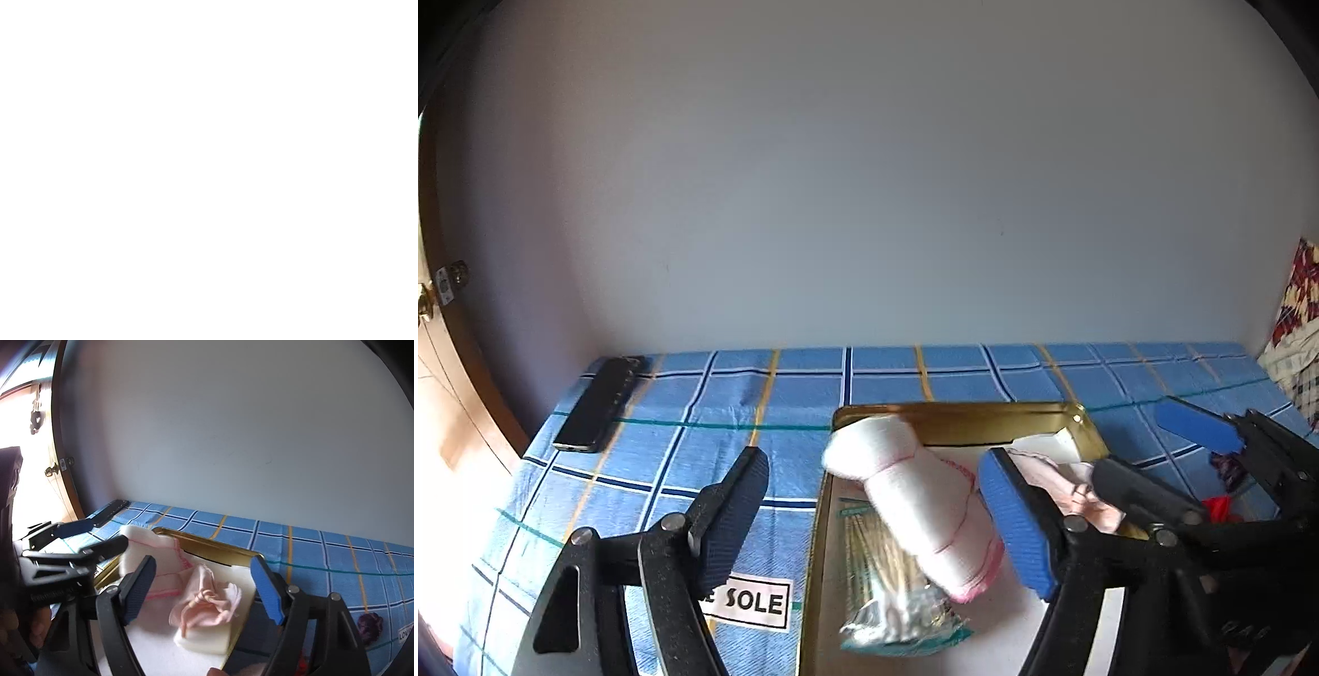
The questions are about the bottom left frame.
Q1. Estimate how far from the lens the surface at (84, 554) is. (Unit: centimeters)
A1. 10 centimetres

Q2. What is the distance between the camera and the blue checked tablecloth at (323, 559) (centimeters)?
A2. 24 centimetres

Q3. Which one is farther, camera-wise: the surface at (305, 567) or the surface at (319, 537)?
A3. the surface at (319, 537)

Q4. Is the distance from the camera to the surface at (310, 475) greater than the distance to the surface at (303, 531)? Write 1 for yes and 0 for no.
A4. 0

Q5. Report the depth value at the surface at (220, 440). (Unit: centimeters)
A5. 30 centimetres

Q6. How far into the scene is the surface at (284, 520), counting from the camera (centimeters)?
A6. 34 centimetres

